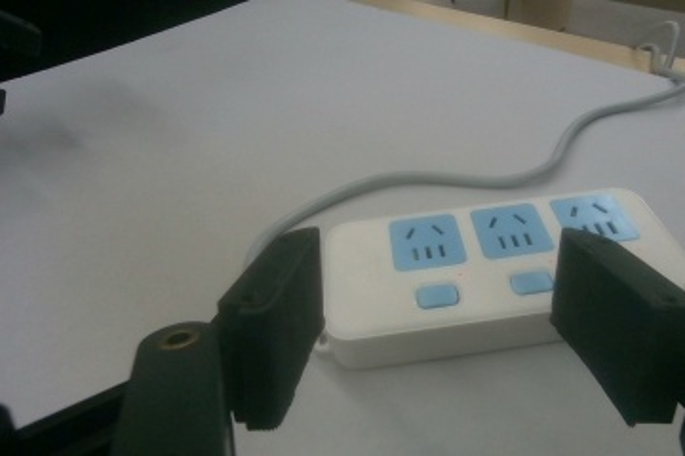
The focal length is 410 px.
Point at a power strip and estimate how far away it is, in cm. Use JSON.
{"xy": [440, 276], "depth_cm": 18.7}
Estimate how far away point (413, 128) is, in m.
0.33
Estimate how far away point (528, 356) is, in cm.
18.8
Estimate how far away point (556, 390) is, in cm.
17.7
